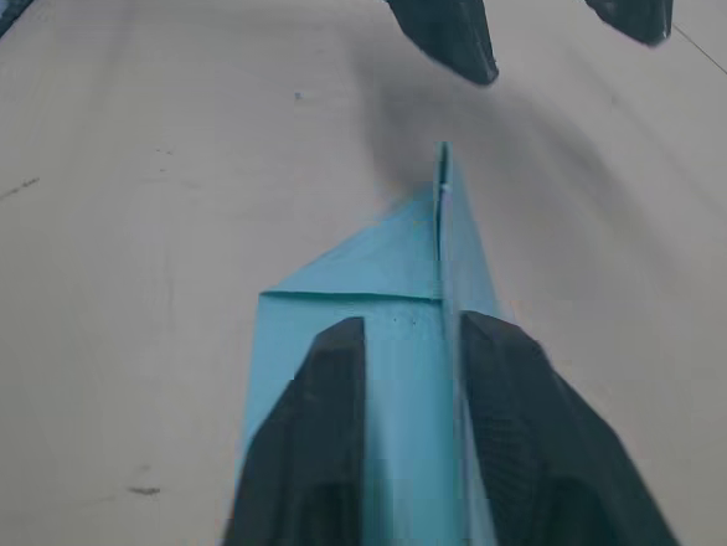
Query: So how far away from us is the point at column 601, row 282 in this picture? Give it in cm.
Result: 15.6
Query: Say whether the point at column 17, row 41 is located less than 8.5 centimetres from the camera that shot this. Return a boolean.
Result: false
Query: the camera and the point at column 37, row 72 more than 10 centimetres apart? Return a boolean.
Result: true
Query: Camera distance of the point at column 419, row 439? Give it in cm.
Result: 10.6
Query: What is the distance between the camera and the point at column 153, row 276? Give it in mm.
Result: 133
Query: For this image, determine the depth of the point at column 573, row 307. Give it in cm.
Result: 14.6
